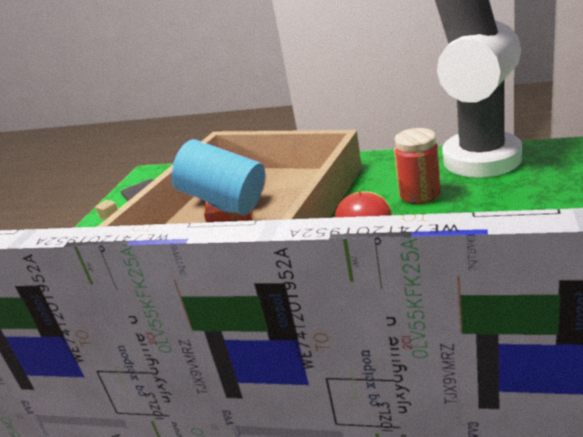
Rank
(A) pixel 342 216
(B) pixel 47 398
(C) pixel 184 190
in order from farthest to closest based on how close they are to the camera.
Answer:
1. (C) pixel 184 190
2. (A) pixel 342 216
3. (B) pixel 47 398

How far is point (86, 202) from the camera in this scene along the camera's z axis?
8.992 ft

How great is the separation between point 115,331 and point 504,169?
759mm

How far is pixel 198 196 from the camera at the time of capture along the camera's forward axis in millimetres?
887

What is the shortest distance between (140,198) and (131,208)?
0.026 meters

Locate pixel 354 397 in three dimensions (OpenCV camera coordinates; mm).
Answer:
(38, 106, 345)

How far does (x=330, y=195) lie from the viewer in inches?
36.84

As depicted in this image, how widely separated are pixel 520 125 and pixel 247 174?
2.116 m

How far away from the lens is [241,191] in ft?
2.782

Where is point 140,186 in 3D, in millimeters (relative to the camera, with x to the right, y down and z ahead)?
(-297, -64, 1168)

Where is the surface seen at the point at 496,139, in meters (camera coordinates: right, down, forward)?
(0.339, -0.131, 0.952)

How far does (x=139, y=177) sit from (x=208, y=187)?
41.5 cm

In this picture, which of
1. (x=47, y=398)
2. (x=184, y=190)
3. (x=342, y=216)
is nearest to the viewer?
(x=47, y=398)

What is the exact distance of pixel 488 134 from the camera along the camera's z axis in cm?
94.4

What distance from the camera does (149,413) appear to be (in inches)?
15.70

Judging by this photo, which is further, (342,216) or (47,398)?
(342,216)

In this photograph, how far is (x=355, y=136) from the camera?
103.7cm

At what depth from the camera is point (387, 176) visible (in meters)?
1.029

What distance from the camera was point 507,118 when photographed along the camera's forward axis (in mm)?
2188

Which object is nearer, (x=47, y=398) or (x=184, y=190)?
(x=47, y=398)

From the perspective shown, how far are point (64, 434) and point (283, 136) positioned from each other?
0.742 metres

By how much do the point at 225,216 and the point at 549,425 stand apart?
0.699 meters
